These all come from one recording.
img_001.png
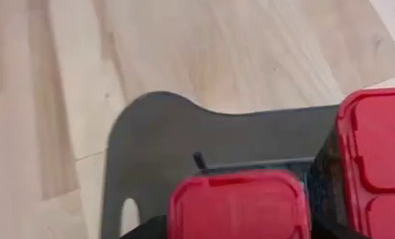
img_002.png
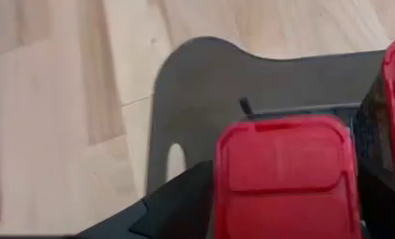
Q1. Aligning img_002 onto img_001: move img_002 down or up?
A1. down

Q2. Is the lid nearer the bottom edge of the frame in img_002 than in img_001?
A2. no

